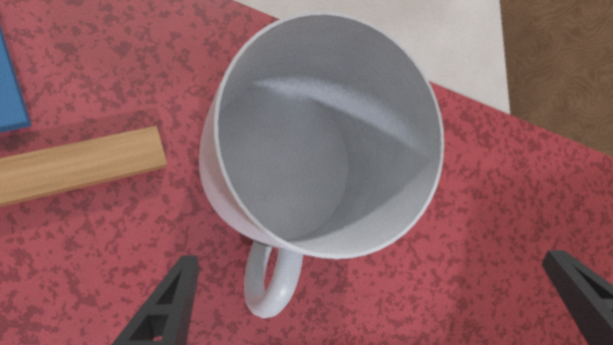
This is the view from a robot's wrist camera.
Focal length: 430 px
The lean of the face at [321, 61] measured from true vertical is 2 deg.
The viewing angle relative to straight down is 22 deg.
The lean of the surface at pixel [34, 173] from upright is 90 deg.
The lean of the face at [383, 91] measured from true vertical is 1 deg.
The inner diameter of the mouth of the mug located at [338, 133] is 0.09 metres.
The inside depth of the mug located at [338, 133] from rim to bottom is 0.08 metres.
